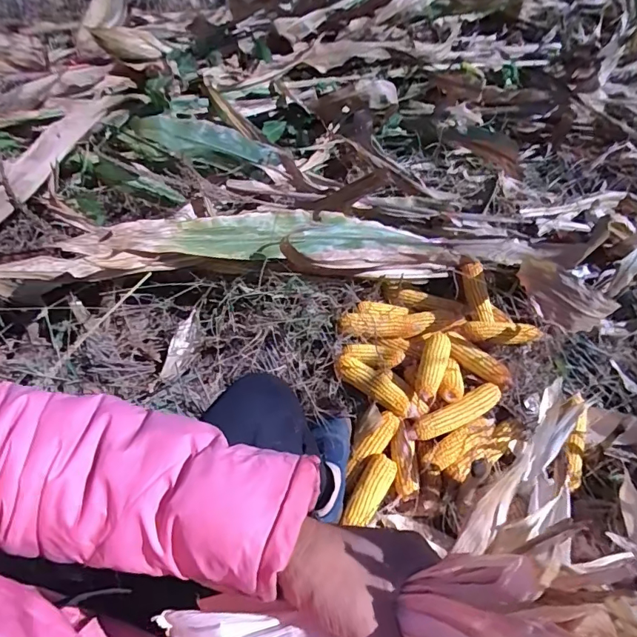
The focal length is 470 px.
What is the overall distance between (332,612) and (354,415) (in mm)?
719

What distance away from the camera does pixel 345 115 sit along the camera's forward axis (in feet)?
4.699

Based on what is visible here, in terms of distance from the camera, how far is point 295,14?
148.9cm

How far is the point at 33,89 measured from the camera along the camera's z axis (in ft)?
3.715

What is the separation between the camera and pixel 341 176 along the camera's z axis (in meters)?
1.456

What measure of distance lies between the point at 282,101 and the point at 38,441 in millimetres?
1421

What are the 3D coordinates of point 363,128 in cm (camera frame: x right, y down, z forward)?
(13.6, -57.7, 141.9)

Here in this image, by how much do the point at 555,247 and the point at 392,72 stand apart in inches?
33.99

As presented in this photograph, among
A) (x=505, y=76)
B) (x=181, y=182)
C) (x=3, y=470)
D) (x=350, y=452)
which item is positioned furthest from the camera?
(x=505, y=76)

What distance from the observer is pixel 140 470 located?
0.279m

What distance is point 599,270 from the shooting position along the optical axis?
120.7 cm

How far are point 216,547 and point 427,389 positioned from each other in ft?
2.338

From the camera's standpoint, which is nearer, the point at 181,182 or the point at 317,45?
the point at 181,182

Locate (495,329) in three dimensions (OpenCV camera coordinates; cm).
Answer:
(40.3, 2.6, 106.6)

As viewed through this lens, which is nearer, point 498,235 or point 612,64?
point 498,235

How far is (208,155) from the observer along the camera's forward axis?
3.861ft

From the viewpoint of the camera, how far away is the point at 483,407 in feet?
3.114

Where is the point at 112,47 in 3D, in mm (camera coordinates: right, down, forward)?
(-579, -760, 1312)

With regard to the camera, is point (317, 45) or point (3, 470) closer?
point (3, 470)

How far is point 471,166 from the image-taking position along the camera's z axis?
1.664 meters

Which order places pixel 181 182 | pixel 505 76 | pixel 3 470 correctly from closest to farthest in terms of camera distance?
pixel 3 470 < pixel 181 182 < pixel 505 76

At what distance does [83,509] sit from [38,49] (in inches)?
63.58

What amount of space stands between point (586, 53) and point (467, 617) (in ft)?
6.393
